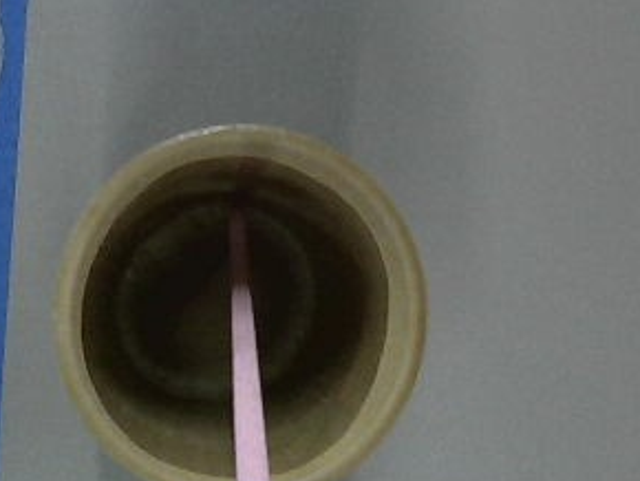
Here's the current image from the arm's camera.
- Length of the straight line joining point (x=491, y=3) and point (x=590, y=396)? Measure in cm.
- They're about 14.0 cm apart.
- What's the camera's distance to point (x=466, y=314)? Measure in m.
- It's about 0.360 m away.
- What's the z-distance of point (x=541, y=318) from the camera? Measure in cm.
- Looks like 36.4 cm.
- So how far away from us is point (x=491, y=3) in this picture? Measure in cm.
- It's 36.7 cm away.
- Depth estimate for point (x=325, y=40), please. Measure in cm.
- Estimated at 35.9 cm.
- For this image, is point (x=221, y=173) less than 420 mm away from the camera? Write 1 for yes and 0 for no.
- 1
